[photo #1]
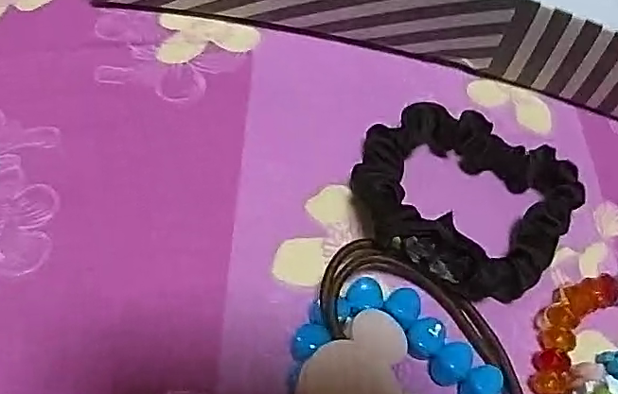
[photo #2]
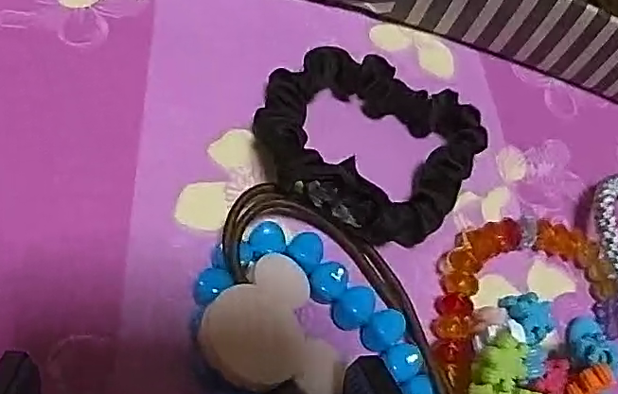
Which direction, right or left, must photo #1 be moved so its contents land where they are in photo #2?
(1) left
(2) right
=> 1
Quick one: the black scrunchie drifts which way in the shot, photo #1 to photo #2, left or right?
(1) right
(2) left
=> 2
